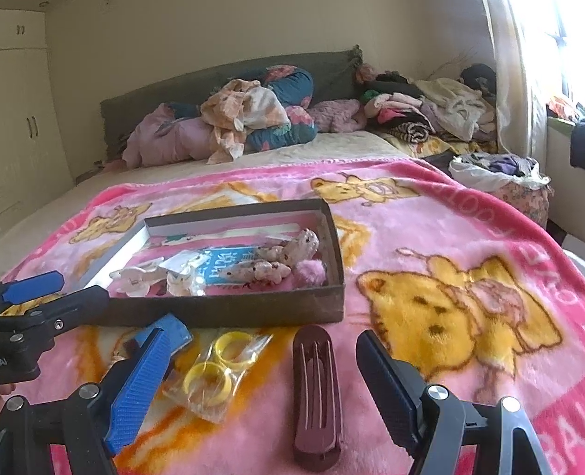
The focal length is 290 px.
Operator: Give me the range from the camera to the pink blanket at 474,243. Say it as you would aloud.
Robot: Thirty-three centimetres
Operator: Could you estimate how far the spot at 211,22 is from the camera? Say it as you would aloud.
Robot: One hundred eighty centimetres
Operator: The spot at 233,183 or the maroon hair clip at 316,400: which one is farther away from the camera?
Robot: The spot at 233,183
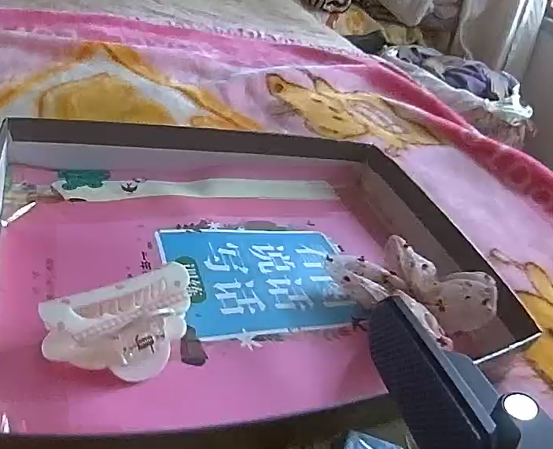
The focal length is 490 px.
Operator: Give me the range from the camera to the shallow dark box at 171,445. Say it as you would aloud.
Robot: Sixteen centimetres
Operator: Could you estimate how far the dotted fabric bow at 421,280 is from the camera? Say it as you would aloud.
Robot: Twenty-nine centimetres
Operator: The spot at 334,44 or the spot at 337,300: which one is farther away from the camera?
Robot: The spot at 334,44
